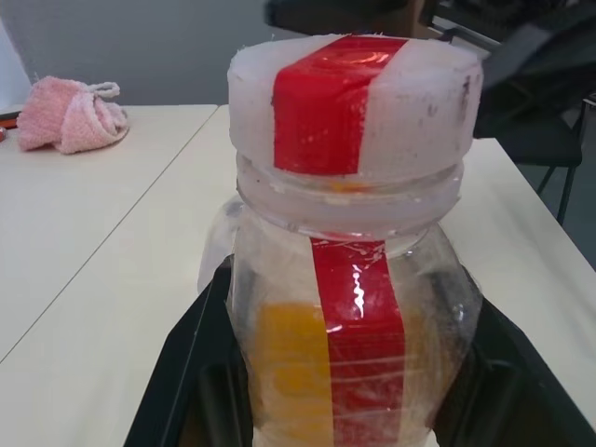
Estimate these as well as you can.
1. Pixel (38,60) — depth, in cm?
About 69.8 centimeters
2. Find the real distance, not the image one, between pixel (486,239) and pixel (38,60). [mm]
About 830 millimeters
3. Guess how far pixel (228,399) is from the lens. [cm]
About 6.1 centimeters
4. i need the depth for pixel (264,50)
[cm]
About 6.7 centimeters
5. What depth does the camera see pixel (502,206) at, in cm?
About 33.8 centimeters
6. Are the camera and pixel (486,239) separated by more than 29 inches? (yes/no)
No
